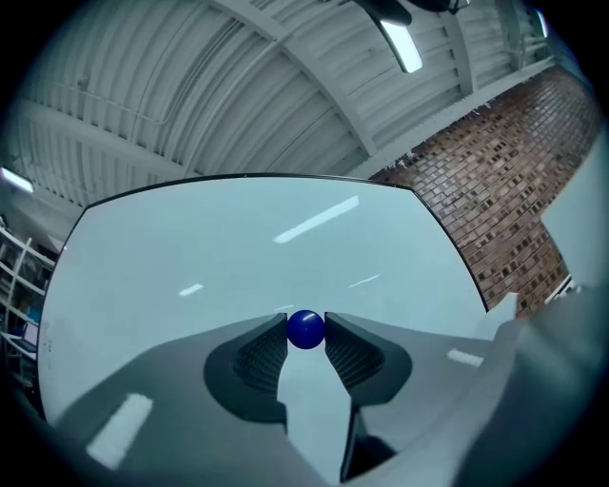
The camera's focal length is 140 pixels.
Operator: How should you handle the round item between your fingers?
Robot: Keep a gentle, steady grip on it so it doesn't slip out and roll away.
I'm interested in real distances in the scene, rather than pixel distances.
Operator: How far off is the spot at (227, 145) from the spot at (266, 132)?
Robot: 0.464 meters
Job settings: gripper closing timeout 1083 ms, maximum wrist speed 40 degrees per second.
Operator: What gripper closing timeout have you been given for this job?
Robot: 1083 ms
Operator: When you look at this picture and think about how far things are from the camera, which would you say is nearer, the round blue magnet near (306, 330) or the spot at (266, 132)?
Robot: the round blue magnet near (306, 330)
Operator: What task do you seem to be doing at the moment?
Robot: Gripping a small round object at a whiteboard
Operator: From the camera, how far is the spot at (394, 122)?
Robot: 1.373 meters
Operator: Next: the spot at (186, 144) or the spot at (227, 145), which is closer to the camera?
Robot: the spot at (186, 144)
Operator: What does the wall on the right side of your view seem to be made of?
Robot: Brick
